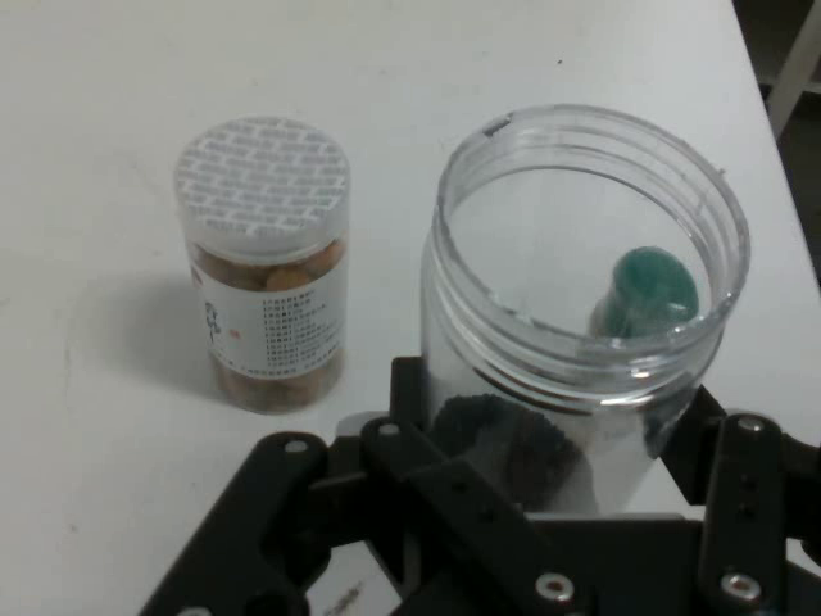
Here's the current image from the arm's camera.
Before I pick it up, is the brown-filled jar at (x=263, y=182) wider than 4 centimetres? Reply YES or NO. YES
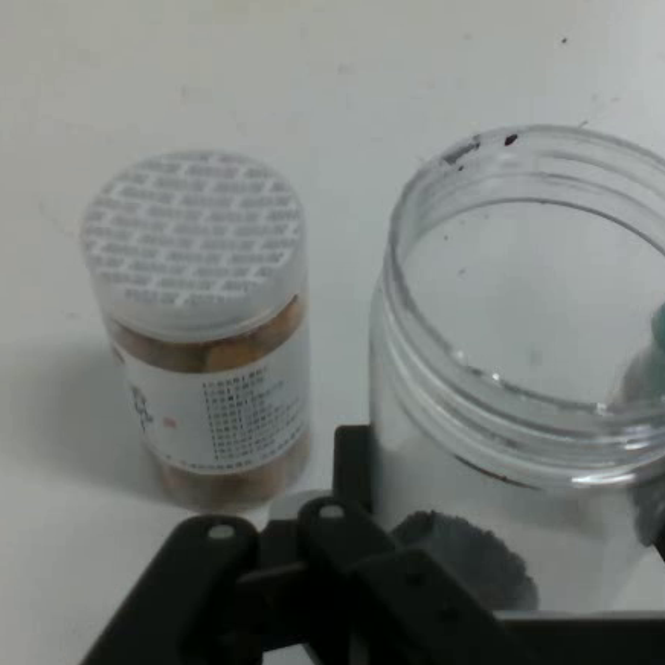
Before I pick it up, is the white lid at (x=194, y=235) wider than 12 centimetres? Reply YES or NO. NO
